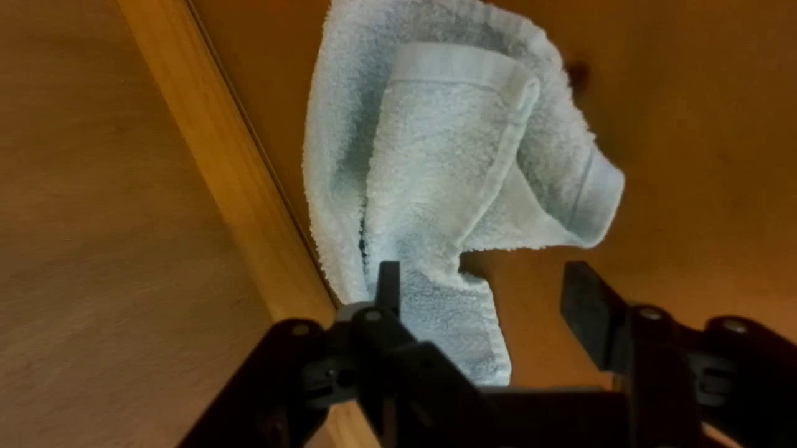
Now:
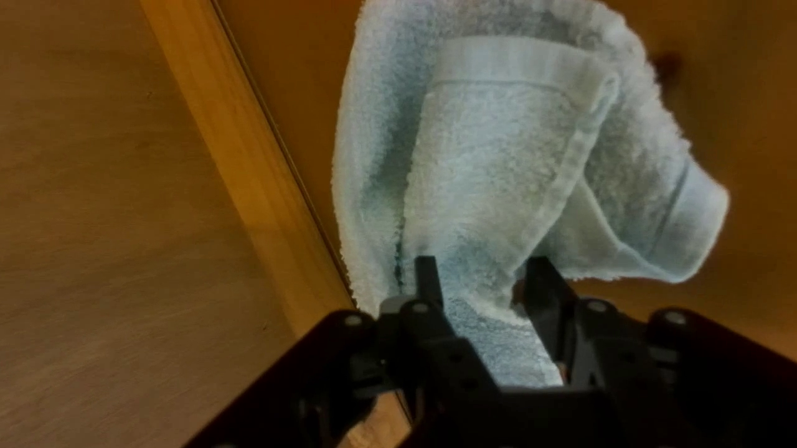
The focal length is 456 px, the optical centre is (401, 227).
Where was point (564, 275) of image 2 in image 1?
[502, 244]
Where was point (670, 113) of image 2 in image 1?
[579, 111]
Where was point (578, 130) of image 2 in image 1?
[509, 124]
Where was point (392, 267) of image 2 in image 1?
[357, 240]
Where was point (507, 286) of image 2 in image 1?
[454, 255]
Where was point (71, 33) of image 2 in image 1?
[47, 20]
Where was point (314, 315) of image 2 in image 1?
[285, 288]
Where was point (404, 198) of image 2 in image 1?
[366, 180]
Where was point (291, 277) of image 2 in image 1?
[263, 254]
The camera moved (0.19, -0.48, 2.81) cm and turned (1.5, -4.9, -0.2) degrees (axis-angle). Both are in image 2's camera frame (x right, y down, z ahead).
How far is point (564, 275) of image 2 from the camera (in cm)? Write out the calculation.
In image 1: (502, 244)
Lens distortion: small
Without the rotation = (502, 244) rotated by (-1.5, 4.9, 0.2) degrees = (544, 257)
Shift in x = 544 - 564 = -20 px
Pixels from centre = 544 - 401 = 143 px
Depth = (focal length * move right - pixels from centre * move ahead) / shift = (456 * 0.19 - 143 * 2.81) / (-20) = (86.64 - 401.83) / (-20) = -315.19 / (-20) = 15.8 cm
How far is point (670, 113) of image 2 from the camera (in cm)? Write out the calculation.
In image 1: (579, 111)
Lens distortion: small
Without the rotation = (579, 111) rotated by (-1.5, 4.9, 0.2) degrees = (625, 120)
Shift in x = 625 - 670 = -45 px
Pixels from centre = 625 - 401 = 224 px
Depth = (focal length * move right - pixels from centre * move ahead) / shift = (456 * 0.19 - 224 * 2.81) / (-45) = (86.64 - 629.44) / (-45) = -542.8 / (-45) = 12.1 cm
